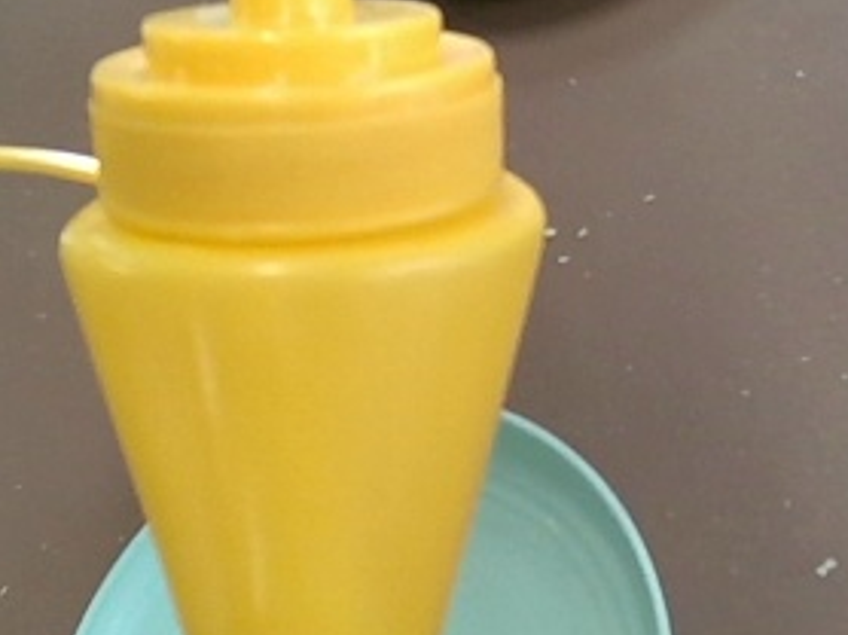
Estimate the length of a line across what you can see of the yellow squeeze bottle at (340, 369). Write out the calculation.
True size ≈ 3.8 cm
Edges: (81, 318), (497, 401)
Apparent size = √((497 − 81)² + (401 − 318)²) = 424 px
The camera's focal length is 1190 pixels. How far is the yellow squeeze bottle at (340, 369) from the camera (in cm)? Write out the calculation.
Depth = focal length × true size / apparent size = 1190 × 3.8 / 424 = 10.7 cm
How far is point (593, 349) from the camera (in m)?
0.40
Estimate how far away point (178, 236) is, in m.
0.10
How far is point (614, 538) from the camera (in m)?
0.34
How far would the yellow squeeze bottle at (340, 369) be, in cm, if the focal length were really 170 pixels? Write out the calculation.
Depth = focal length × true size / apparent size = 170 × 3.8 / 424 = 1.5 cm
